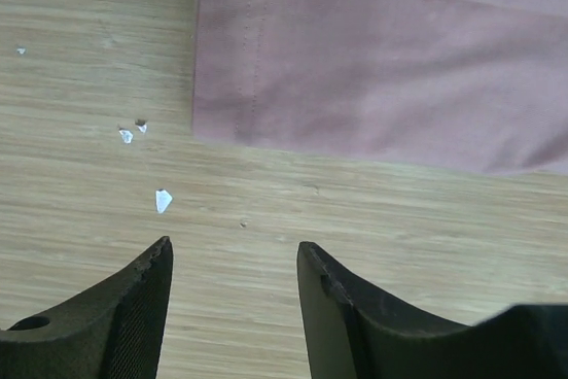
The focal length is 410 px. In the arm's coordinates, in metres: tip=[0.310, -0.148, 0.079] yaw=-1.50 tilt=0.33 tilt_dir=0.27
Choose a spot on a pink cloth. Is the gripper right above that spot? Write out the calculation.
Pink cloth: at (429, 56)
Where the gripper would land: (247, 160)
Offset right in the image ≈ 0.078 m
Offset up in the image ≈ 0.055 m
Image right, in the arm's axes = (cos(yaw), sin(yaw)) = (cos(-1.50), sin(-1.50)) = (0.071, -0.997)
Image up, in the arm's axes = (-sin(yaw), cos(yaw)) = (0.997, 0.071)
Move = offset right * image right + offset up * image up = 0.078 * (0.071, -0.997) + 0.055 * (0.997, 0.071) = (0.060, -0.074) m
New position = tip + move = (0.310, -0.148) + (0.060, -0.074) = (0.370, -0.222) m
Distance to move = sqrt(0.060^2 + (-0.074)^2) = 0.095 m
Lined up (within 0.02 m)? 0.095 >= 0.02, so no
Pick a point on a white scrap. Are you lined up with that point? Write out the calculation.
White scrap: at (165, 199)
Where the gripper would land: (247, 160)
Offset right in the image ≈ -0.046 m
Offset up in the image ≈ -0.026 m
Image right, in the arm's axes = (cos(yaw), sin(yaw)) = (cos(-1.50), sin(-1.50)) = (0.071, -0.997)
Image up, in the arm's axes = (-sin(yaw), cos(yaw)) = (0.997, 0.071)
Move = offset right * image right + offset up * image up = -0.046 * (0.071, -0.997) + (-0.026) * (0.997, 0.071) = (-0.029, 0.044) m
New position = tip + move = (0.310, -0.148) + (-0.029, 0.044) = (0.281, -0.104) m
Distance to move = sqrt((-0.029)^2 + 0.044^2) = 0.053 m
Lined up (within 0.02 m)? 0.053 >= 0.02, so no
